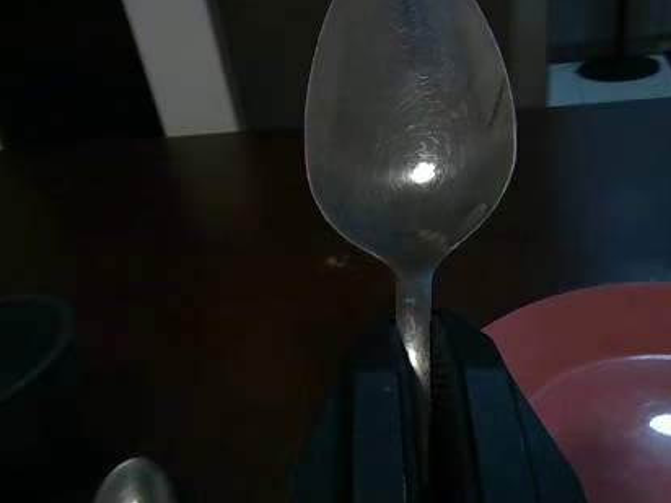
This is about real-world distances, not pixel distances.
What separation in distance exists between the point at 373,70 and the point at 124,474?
0.23m

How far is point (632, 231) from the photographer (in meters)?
0.42

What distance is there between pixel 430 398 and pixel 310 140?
6.8 cm

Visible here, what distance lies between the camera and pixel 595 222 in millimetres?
437

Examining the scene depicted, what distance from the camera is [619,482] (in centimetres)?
26.3

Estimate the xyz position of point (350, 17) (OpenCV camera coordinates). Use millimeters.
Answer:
(3, -49, 135)

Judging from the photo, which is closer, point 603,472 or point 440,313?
point 440,313

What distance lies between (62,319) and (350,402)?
296 millimetres

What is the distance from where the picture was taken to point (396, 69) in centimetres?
12.9

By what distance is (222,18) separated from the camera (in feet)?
3.62

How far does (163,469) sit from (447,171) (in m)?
0.25

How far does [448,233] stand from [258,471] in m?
0.21

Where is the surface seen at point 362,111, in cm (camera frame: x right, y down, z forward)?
(0.5, -2.8, 13.0)

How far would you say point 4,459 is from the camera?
30.0cm

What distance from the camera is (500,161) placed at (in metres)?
0.13

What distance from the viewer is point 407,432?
7.6cm

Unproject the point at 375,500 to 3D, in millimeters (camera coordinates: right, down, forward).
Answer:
(4, 26, 68)

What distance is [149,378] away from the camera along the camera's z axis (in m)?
0.37

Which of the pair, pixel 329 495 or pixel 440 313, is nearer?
pixel 329 495

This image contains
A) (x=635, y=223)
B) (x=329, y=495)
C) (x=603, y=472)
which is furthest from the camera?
(x=635, y=223)

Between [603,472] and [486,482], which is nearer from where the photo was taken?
[486,482]

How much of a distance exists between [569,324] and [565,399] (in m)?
0.04

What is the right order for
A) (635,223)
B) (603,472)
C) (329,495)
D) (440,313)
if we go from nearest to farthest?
(329,495) < (440,313) < (603,472) < (635,223)
